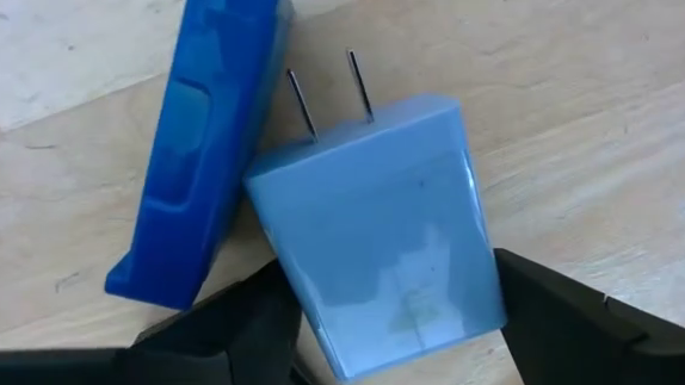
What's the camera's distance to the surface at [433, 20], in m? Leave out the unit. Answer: 0.079
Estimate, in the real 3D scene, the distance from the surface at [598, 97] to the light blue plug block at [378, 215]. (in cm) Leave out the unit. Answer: 5.8
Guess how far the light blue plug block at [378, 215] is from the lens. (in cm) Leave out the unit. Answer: 7.7
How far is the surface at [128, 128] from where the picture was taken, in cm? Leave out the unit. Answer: 8.3
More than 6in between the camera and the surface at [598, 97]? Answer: Nope
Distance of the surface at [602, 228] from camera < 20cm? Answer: Yep
